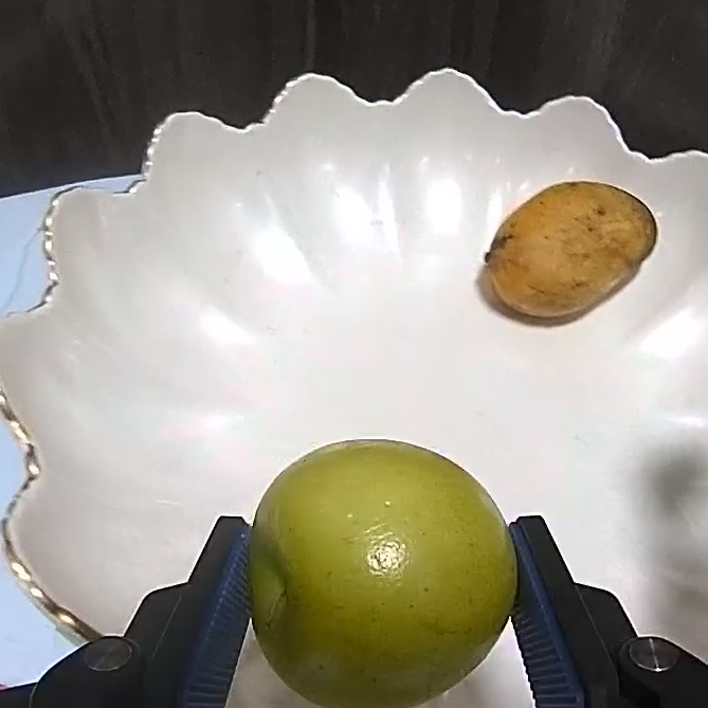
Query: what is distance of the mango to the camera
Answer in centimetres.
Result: About 23.7 centimetres from the camera.
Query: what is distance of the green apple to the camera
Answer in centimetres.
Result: About 8.6 centimetres from the camera.
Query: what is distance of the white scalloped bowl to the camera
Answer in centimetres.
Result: About 25.4 centimetres from the camera.
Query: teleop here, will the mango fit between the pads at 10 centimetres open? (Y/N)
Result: Y
